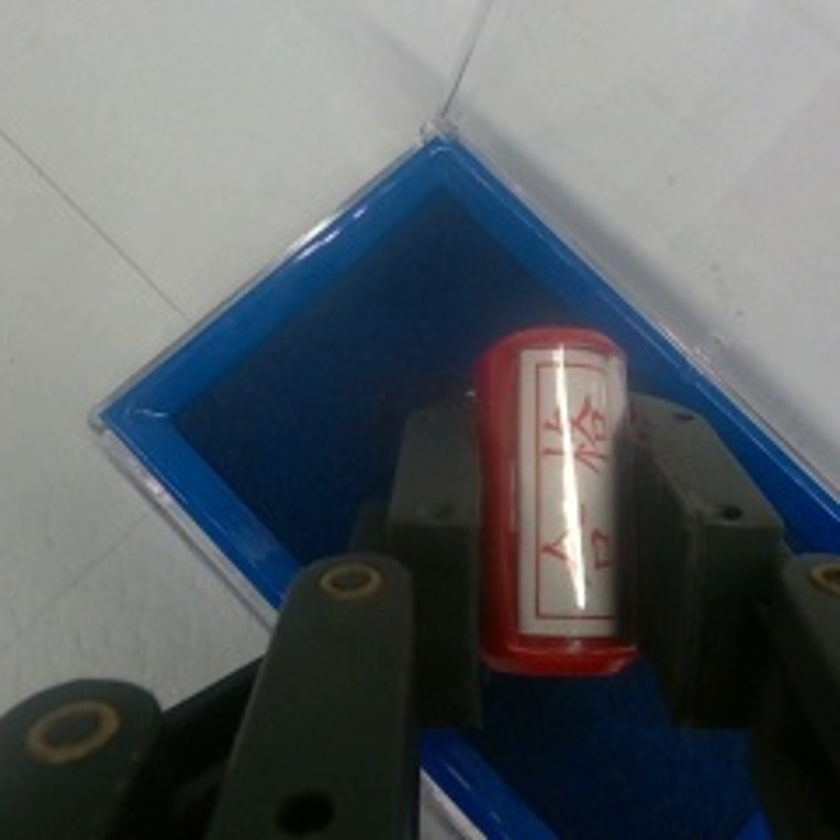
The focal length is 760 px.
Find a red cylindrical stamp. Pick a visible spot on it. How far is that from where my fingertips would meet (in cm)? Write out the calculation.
Where the fingertips would meet: at (542, 463), depth ≈ 11.2 cm
Red cylindrical stamp: at (551, 372), depth ≈ 9.4 cm
Ahead = object depth - fingertip depth = 9.4 - 11.2 = -1.8 cm
Right of the fingertips ≈ 0.0 cm
Down from the fingertips ≈ -1.2 cm
Distance = √(ahead² + right² + down²) = √((-1.8)² + 0.0² + (-1.2)²) = 2.2 cm
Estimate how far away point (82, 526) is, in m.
0.141
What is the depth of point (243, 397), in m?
0.133
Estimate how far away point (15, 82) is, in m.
0.160
